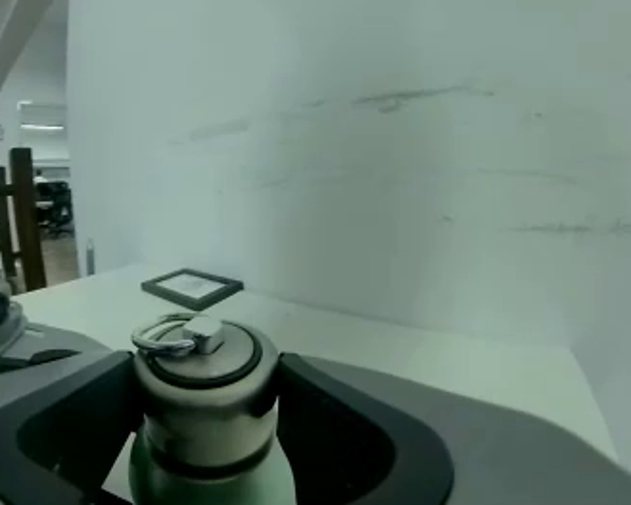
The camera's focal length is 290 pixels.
the metal lid camera depth (centimetres): 7.8
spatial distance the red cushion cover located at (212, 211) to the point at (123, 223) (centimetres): not in view
the point at (248, 367) observed depth (centimetres): 8.8
